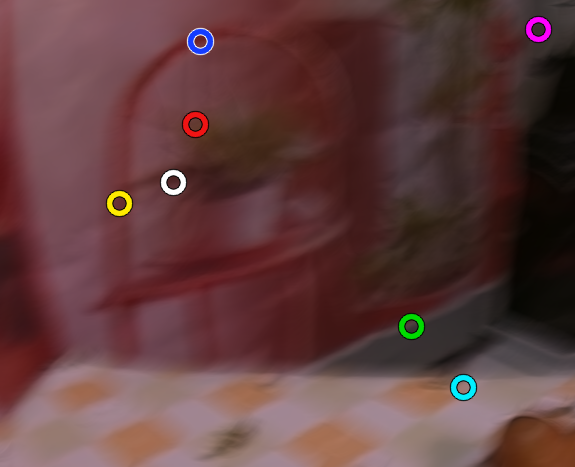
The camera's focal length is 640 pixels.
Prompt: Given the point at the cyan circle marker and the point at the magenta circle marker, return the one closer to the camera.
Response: point at the cyan circle marker

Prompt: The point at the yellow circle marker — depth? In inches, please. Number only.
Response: 33.4

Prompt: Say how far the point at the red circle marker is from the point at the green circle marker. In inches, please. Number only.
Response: 25.5

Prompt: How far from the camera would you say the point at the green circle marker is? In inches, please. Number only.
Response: 50.6

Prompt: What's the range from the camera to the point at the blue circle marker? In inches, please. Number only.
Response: 33.9

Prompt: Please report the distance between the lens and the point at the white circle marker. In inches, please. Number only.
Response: 35.1

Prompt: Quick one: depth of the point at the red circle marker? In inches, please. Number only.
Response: 35.1

